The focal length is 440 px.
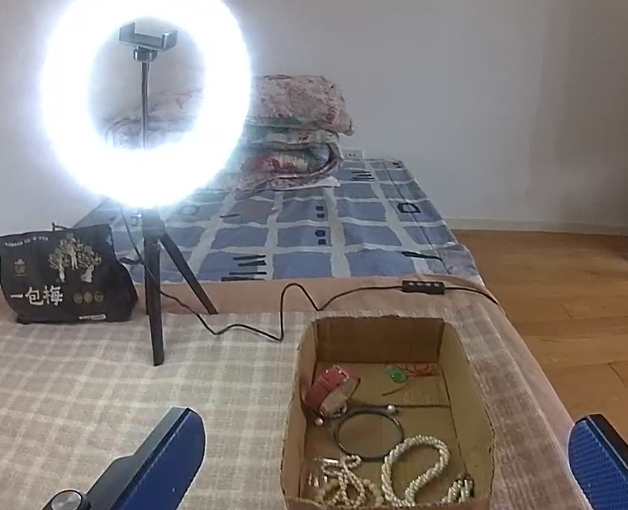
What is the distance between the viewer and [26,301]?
0.613m

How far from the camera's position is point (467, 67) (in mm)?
1576

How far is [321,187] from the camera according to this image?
131.8 centimetres

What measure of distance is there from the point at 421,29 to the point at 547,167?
81.8 cm

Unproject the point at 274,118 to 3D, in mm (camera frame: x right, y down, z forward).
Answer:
(-116, -378, 1188)

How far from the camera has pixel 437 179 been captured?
1784 mm

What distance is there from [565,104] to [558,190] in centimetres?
40.0

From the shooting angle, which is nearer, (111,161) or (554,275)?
(111,161)

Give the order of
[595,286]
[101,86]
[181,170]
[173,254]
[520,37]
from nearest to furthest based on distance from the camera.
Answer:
[181,170], [173,254], [101,86], [595,286], [520,37]

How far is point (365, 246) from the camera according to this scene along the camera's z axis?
3.013ft

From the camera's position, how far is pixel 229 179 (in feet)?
4.253

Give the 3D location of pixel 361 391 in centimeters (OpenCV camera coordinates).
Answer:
(5.2, 15.5, 48.2)

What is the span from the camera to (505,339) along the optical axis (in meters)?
0.577

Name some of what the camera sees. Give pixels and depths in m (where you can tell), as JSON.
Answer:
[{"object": "black bag", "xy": [64, 278], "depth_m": 0.612}, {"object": "dark bangle", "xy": [368, 432]}, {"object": "red band", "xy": [325, 390]}, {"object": "lit ring light", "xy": [142, 84]}, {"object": "white bead necklace", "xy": [416, 464]}]

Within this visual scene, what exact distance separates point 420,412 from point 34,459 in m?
0.441

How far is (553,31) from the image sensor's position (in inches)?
57.97

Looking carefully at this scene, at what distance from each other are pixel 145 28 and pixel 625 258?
6.320ft

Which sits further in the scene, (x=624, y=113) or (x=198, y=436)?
(x=624, y=113)
